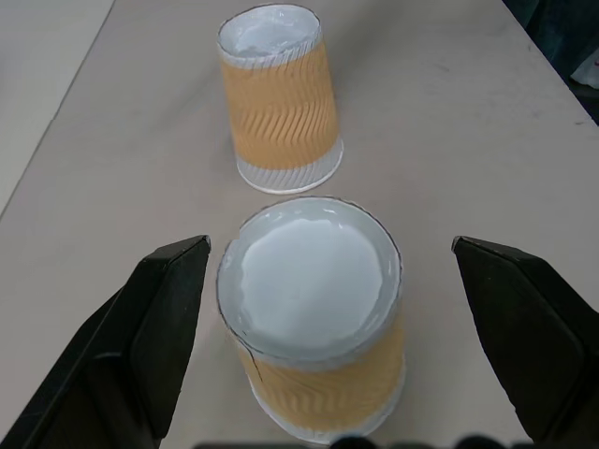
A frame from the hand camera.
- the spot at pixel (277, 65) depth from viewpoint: 17 centimeters
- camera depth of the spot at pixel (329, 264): 10 centimeters
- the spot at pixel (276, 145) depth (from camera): 20 centimeters
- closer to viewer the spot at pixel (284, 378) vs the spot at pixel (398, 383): the spot at pixel (284, 378)
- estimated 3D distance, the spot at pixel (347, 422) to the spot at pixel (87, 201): 21 centimeters
